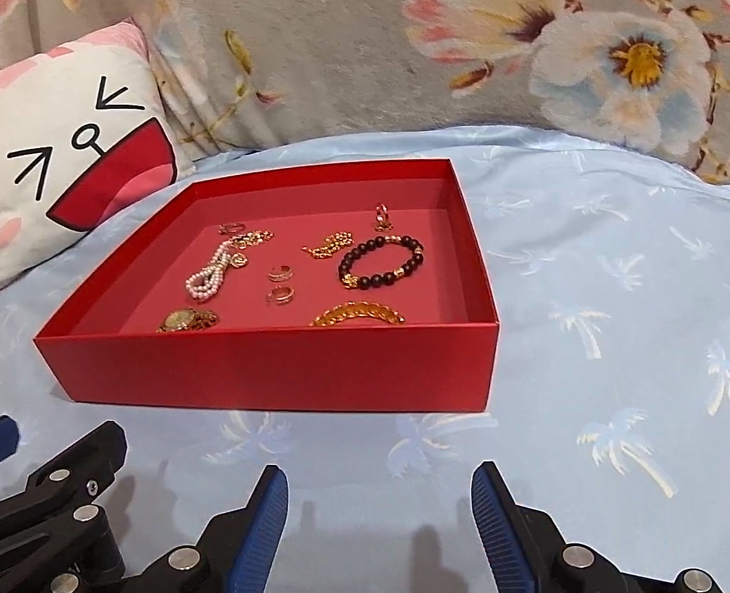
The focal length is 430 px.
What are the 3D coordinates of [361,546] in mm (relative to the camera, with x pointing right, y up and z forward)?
(-2, -90, 135)

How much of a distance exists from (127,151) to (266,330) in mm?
443

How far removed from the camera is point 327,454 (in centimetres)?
17.3

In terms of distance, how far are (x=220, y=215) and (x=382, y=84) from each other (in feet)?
0.84

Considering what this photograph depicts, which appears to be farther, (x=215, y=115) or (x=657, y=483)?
(x=215, y=115)

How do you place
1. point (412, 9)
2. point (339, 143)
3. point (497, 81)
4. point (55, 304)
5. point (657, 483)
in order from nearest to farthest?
point (657, 483) → point (55, 304) → point (412, 9) → point (497, 81) → point (339, 143)

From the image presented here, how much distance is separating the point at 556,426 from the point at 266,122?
53.2 centimetres

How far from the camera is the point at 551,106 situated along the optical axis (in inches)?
17.21

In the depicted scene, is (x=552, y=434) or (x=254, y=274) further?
(x=254, y=274)

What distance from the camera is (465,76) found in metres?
0.45

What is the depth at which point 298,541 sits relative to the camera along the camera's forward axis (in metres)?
0.14

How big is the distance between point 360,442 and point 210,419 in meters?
0.08

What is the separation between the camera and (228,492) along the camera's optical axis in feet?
0.52

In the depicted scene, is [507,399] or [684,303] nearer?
[507,399]

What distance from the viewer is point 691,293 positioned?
24.1 centimetres

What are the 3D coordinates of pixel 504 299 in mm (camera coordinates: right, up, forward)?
(87, 0, 258)

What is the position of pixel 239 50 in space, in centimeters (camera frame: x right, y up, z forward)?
(-16.4, 33.1, 48.0)

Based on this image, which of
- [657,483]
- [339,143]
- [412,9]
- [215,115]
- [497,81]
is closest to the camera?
[657,483]

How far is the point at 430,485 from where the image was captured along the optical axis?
15.6cm

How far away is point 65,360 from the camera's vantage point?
190mm

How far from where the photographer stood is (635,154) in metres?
0.41

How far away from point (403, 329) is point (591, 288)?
0.17 meters

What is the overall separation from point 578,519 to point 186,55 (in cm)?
66.9
